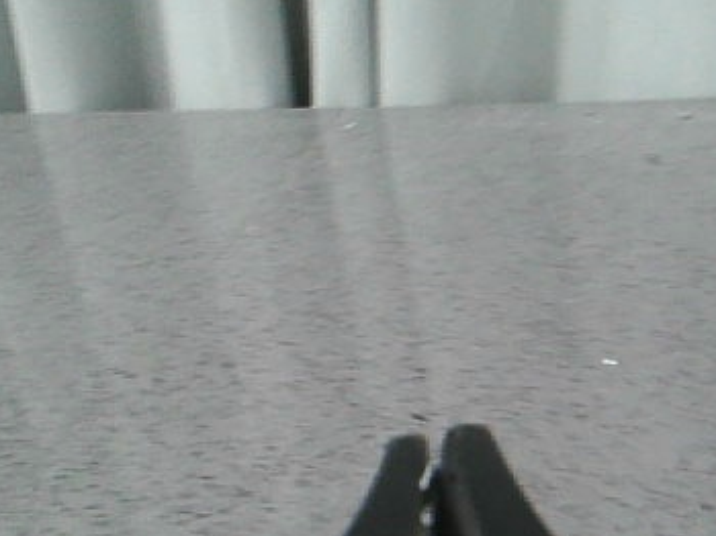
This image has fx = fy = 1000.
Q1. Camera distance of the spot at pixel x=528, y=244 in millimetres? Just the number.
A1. 458

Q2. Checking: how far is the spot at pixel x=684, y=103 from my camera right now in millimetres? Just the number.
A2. 620

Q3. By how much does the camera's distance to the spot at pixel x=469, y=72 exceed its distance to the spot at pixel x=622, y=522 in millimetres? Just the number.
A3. 378

